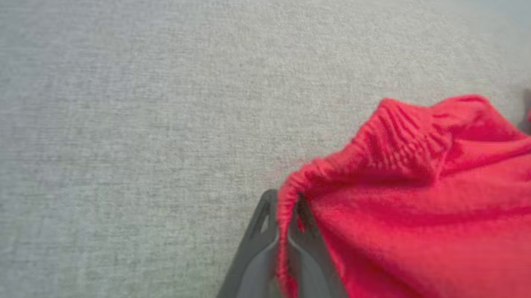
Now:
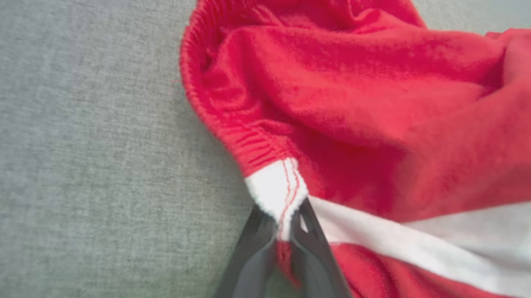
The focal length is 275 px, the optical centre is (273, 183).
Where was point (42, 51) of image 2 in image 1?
[75, 256]
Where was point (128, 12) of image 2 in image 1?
[154, 179]
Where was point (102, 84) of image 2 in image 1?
[140, 283]
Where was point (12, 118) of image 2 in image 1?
out of view
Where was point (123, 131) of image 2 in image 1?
out of view
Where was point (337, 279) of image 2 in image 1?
on the gripper
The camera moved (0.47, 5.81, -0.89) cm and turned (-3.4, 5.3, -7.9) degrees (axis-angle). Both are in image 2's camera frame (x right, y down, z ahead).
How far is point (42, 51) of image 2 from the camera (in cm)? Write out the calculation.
In image 1: (75, 256)
Lens distortion: too large to triangulate
Depth by eye ≈ 9.6 cm
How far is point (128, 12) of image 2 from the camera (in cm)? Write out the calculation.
In image 1: (154, 179)
Lens distortion: small
Corrected for the turn = (154, 179) rotated by (3.4, -5.3, 7.9) degrees = (125, 143)
Shift in y = 143 - 12 = 131 px
Pixels from centre = 143 - 183 = -40 px
Depth = (focal length * move down - pixels from centre * move ahead) / shift = (275 * 5.81 - (-40) * (-0.89)) / 131 = (1597.75 - 35.6) / 131 = 1562.15 / 131 = 11.9 cm
